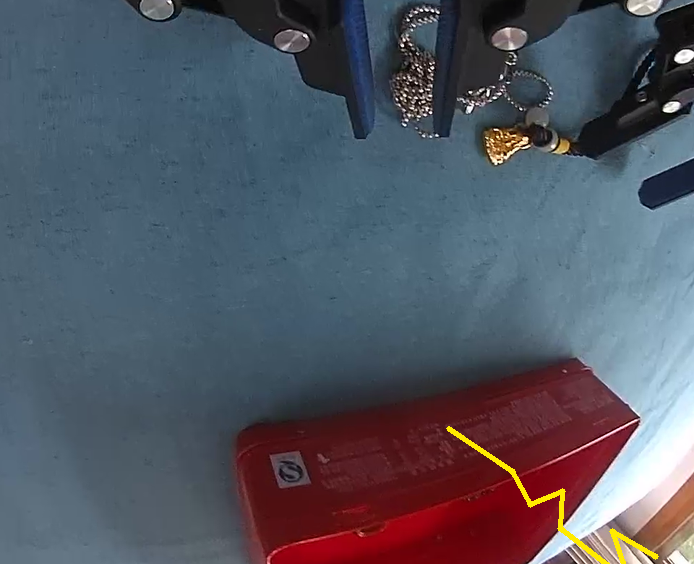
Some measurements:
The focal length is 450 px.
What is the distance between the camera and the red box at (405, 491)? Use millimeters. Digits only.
193
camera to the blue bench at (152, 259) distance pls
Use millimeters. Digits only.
160
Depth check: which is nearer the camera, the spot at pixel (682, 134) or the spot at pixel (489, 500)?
spot at pixel (682, 134)
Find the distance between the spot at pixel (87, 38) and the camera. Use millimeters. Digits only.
113
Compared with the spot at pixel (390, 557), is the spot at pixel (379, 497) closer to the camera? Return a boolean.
true
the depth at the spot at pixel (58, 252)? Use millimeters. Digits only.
146
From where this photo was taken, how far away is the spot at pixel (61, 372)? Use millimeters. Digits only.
170
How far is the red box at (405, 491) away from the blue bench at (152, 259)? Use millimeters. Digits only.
150
